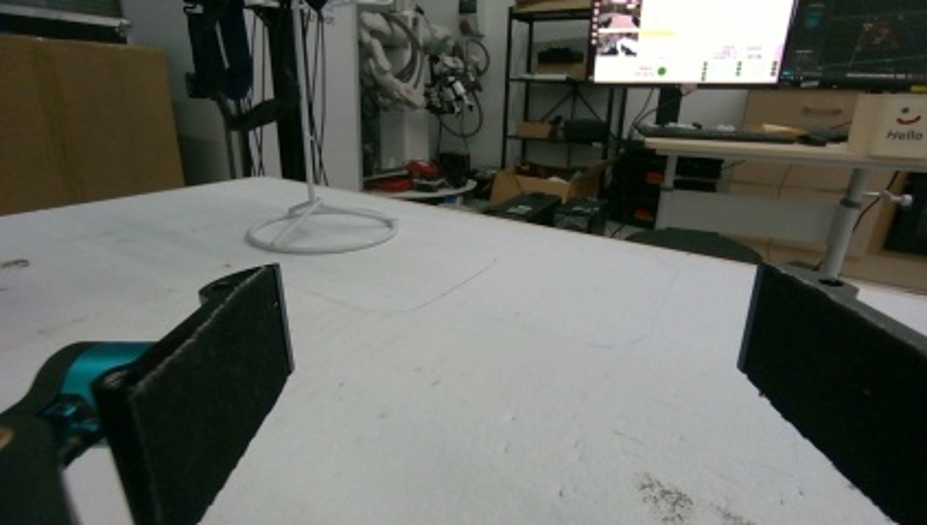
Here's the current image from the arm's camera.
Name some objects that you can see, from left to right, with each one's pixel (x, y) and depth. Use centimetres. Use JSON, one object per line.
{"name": "cardboard box", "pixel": [84, 121], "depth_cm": 152.8}
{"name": "white wire stand", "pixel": [311, 226], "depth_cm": 47.3}
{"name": "white desk", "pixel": [455, 368], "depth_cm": 24.0}
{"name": "cardboard box", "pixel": [525, 130], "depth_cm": 306.7}
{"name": "cardboard box", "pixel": [565, 184], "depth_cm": 257.1}
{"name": "cardboard box", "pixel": [576, 71], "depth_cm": 292.0}
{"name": "computer monitor", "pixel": [630, 42], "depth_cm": 157.5}
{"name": "black keyboard", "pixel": [648, 130], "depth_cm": 151.0}
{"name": "white desk", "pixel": [831, 226], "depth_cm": 160.5}
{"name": "computer monitor", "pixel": [851, 44], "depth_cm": 142.2}
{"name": "white box", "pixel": [884, 125], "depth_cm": 113.8}

